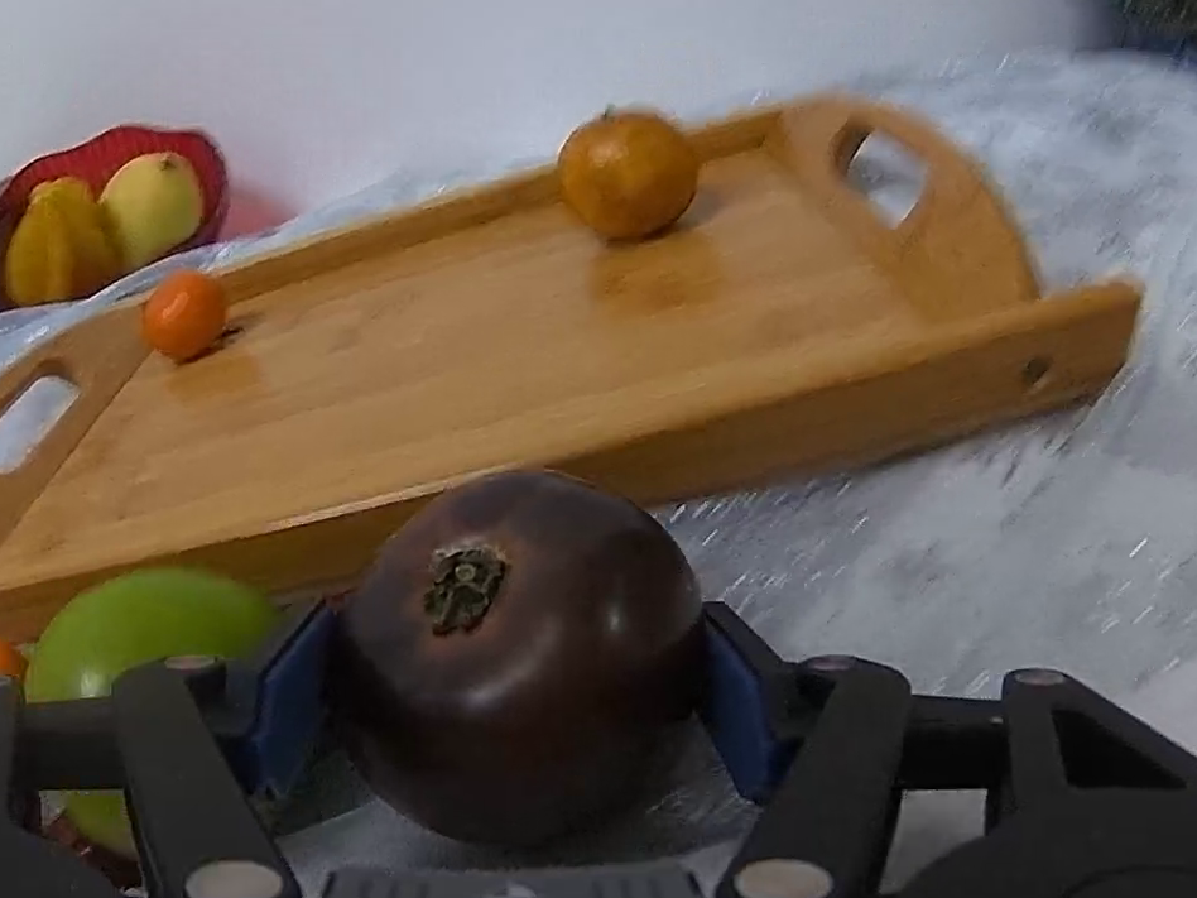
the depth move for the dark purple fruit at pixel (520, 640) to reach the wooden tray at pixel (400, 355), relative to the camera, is farther
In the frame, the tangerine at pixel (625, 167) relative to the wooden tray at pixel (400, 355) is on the right.
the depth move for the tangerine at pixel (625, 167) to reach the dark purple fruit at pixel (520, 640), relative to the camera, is closer
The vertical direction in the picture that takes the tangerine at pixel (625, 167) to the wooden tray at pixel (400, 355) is down.
